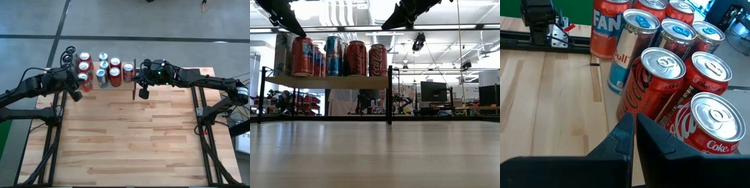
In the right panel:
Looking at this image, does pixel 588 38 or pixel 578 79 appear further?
pixel 588 38

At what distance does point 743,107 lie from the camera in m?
1.897

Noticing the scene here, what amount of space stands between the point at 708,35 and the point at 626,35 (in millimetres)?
119

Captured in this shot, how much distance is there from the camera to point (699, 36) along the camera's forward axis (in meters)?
0.240

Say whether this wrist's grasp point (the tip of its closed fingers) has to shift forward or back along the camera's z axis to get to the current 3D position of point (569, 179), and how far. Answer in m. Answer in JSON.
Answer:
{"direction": "back", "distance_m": 0.075}

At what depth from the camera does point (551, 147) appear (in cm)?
36.3

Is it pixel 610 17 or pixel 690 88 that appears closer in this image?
pixel 690 88

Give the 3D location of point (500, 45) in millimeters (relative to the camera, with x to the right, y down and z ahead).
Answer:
(-376, -146, 495)

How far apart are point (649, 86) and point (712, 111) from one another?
0.066m

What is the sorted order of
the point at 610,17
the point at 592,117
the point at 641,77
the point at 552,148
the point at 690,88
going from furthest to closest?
the point at 592,117, the point at 552,148, the point at 610,17, the point at 690,88, the point at 641,77

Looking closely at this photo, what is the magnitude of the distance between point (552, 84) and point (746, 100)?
223.4cm

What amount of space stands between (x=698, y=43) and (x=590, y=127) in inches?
11.70

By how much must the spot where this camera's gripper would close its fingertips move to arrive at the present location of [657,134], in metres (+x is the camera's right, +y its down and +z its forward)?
(0.006, 0.000, -0.035)

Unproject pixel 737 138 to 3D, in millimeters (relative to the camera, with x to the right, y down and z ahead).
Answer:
(98, 39, 148)

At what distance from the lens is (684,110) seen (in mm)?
164

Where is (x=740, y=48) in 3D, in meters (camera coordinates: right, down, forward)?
(1.971, -0.779, 2.887)

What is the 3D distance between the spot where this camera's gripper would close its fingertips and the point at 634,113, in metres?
0.112

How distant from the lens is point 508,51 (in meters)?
0.503

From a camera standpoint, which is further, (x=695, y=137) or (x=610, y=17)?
(x=610, y=17)

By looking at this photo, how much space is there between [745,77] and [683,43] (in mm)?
2648

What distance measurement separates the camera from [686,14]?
1.029ft

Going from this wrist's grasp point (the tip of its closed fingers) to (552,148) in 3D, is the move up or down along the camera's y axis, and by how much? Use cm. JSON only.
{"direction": "down", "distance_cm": 9.9}

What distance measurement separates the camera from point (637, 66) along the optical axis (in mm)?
192

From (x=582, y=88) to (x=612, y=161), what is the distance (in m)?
0.465

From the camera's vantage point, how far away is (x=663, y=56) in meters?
0.203

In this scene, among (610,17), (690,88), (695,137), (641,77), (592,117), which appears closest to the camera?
(695,137)

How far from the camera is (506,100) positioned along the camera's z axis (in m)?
0.403
